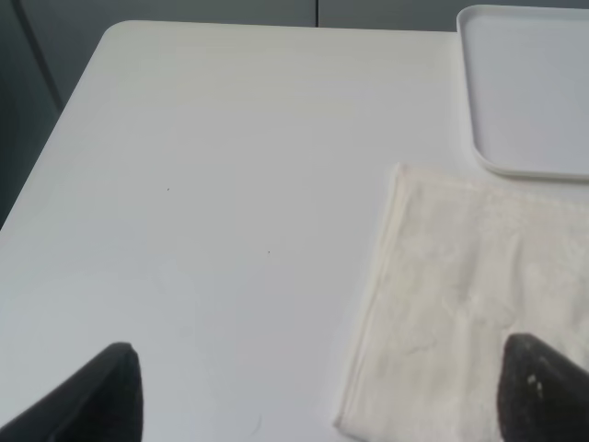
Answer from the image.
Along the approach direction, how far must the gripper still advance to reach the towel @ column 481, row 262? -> The towel @ column 481, row 262 is 11.8 in ahead.
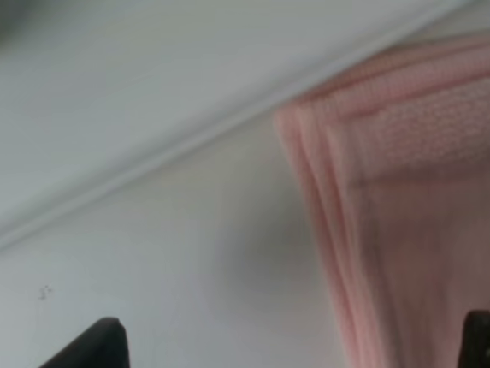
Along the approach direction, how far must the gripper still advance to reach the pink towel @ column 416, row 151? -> The pink towel @ column 416, row 151 is 1.1 in ahead.
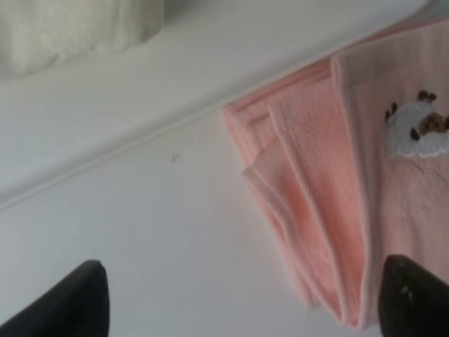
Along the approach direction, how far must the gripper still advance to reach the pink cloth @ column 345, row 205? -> The pink cloth @ column 345, row 205 is 4.0 in ahead.
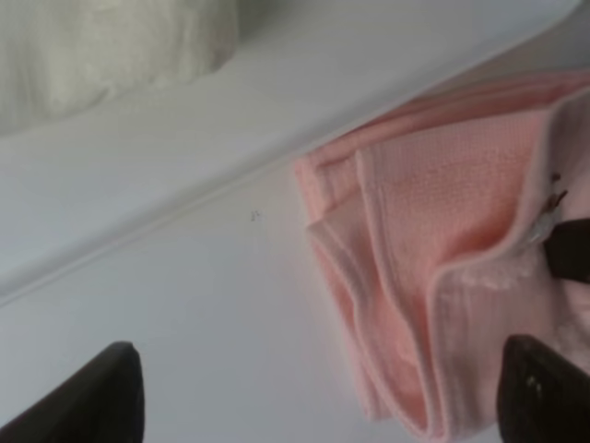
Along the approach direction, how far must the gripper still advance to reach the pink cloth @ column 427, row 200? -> The pink cloth @ column 427, row 200 is 4.0 in ahead.
